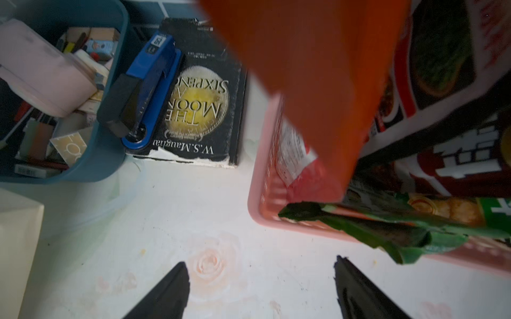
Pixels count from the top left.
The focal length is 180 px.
Which is at less depth: the black book or the blue stapler? The blue stapler is in front.
How long is the blue stapler in reality, in cm? Looks like 14 centimeters.
If you measured straight from the blue stapler near (130, 110) to the black book near (196, 136) with a ruler, what would you get, in cm? I'd say 8 centimeters.
